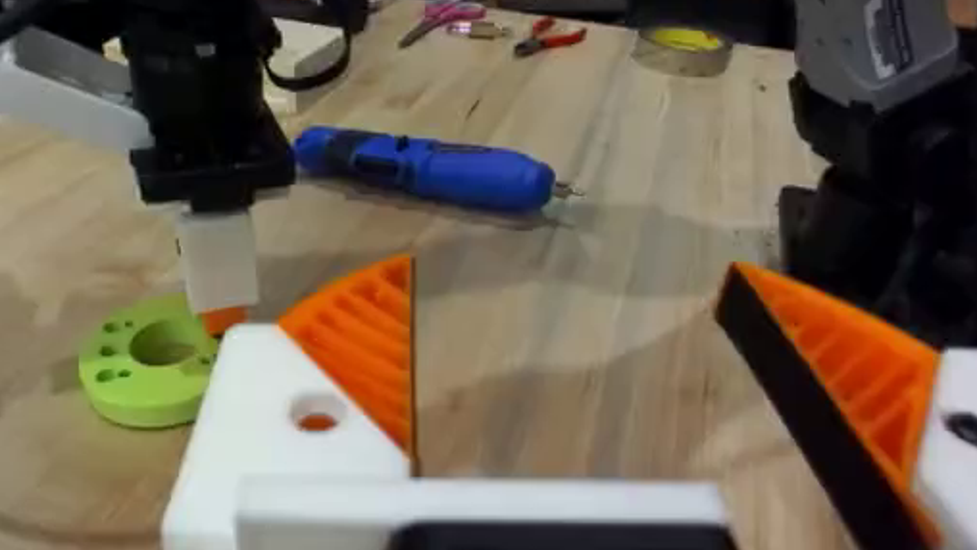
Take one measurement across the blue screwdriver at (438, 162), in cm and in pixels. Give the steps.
True span ~ 4.2 cm
Endpoints: (434, 198), (441, 143)
Span in pixels = sqrt((441 - 434)**2 + (198 - 143)**2) = 55 px
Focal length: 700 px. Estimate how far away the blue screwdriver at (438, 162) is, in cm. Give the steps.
Distance = focal length * true span / span in pixels = 700 * 4.2 / 55 = 53.5 cm
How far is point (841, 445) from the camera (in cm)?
15.2
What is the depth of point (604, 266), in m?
0.479
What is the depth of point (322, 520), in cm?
10.1
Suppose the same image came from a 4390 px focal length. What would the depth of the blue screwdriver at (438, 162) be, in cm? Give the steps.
Distance = focal length * true span / span in pixels = 4390 * 4.2 / 55 = 335.2 cm
